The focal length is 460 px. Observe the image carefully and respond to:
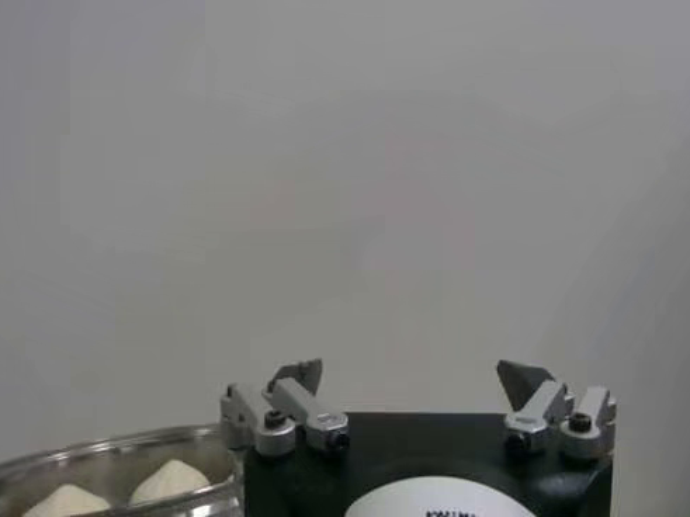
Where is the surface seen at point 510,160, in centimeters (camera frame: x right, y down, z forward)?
(27.0, -15.9, 72.5)

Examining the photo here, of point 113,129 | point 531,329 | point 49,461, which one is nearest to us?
point 49,461

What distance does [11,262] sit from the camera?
781 millimetres

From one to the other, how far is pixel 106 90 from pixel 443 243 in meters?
0.588

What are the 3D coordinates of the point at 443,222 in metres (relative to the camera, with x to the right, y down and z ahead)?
(0.158, -0.057, 0.721)

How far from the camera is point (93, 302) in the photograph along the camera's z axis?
761 millimetres

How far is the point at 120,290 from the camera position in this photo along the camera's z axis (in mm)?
760

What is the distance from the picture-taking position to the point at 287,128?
2.458ft

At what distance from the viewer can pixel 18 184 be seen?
0.795 metres

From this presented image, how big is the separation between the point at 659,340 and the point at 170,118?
0.856m

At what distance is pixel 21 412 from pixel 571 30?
1062 mm

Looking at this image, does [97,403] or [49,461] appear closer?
[49,461]

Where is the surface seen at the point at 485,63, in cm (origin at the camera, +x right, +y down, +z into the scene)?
(23.3, -32.1, 73.9)

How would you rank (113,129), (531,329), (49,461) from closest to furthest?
1. (49,461)
2. (531,329)
3. (113,129)

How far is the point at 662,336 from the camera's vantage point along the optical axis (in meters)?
0.682

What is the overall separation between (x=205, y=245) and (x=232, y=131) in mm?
186

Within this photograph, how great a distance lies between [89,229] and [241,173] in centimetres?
26.3

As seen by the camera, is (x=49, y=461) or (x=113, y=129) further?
(x=113, y=129)

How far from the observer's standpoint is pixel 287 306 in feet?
2.415

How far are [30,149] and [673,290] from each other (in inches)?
41.39

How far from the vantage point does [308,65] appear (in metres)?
0.757

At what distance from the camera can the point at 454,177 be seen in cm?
72.5

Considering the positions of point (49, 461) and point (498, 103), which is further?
point (498, 103)
